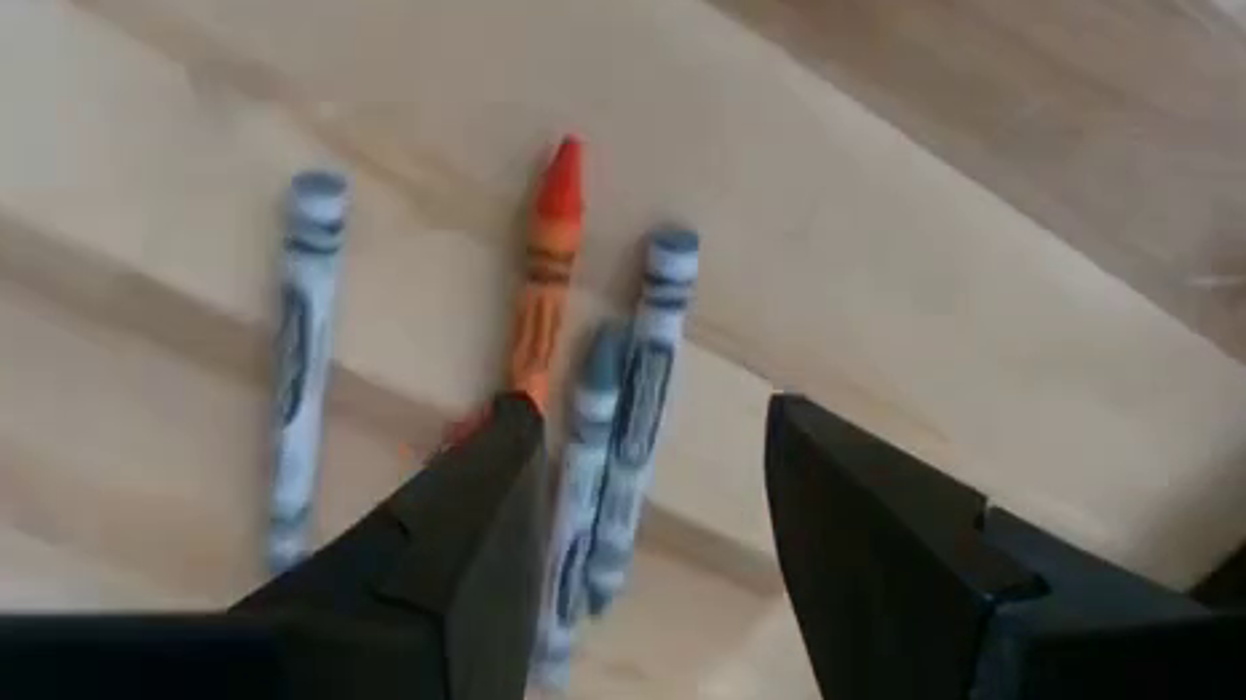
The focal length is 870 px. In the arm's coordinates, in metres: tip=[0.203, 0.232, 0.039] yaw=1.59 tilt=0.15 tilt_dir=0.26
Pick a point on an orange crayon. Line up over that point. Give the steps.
Orange crayon: pixel (546, 271)
Where the gripper would land: (638, 250)
Error right in the picture ≈ -0.016 m
Error up in the picture ≈ -0.001 m
Picture right, in the arm's axes = (cos(yaw), sin(yaw)) = (cos(1.59), sin(1.59)) = (-0.019, 1.000)
Picture up, in the arm's axes = (-sin(yaw), cos(yaw)) = (-1.000, -0.019)
Move = error right · picture right + error up · picture up = -0.016 · (-0.019, 1.000) + (-0.001) · (-1.000, -0.019) = (0.001, -0.016) m
Goal = tip + move = (0.203, 0.232) + (0.001, -0.016) = (0.204, 0.216) m
Length of the move = √(0.001² + (-0.016)²) = 0.016 m
Lined up already (within 0.02 m)? 0.016 < 0.02, so yes
